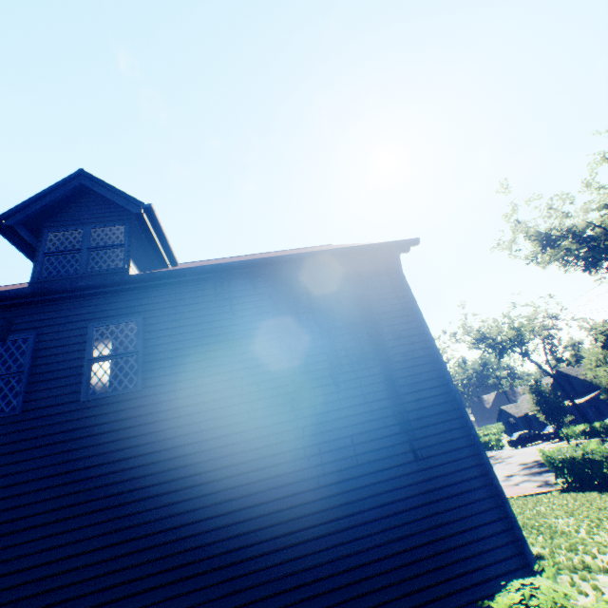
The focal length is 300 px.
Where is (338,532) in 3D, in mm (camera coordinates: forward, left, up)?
(4941, -564, -3714)

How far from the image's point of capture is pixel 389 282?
7.46 m

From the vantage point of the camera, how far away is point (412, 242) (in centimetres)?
764

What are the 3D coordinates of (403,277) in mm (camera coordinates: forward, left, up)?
(7410, -2420, 637)

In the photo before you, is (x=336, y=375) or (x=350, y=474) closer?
(x=350, y=474)

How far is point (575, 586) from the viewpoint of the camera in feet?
15.1

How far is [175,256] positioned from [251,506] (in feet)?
23.0

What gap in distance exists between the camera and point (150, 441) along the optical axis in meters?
5.35

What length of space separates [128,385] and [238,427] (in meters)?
2.51

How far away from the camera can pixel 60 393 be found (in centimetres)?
560

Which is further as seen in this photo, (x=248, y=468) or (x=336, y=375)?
(x=336, y=375)

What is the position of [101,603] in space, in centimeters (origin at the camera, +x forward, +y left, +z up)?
(430, 287, -424)

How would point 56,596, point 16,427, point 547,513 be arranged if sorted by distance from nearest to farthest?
point 56,596
point 16,427
point 547,513

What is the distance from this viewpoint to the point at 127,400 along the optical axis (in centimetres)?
564

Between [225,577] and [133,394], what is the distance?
333 cm

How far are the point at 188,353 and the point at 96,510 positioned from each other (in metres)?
2.80

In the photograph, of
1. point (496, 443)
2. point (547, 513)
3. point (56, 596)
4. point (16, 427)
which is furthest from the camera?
point (496, 443)

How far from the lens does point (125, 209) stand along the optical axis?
7578mm

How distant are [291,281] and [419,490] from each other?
4.85m

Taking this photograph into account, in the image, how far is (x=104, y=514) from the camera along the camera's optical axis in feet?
15.7

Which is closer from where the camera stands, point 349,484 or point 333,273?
point 349,484

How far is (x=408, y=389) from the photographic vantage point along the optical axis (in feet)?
20.4

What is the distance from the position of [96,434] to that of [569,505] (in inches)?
606
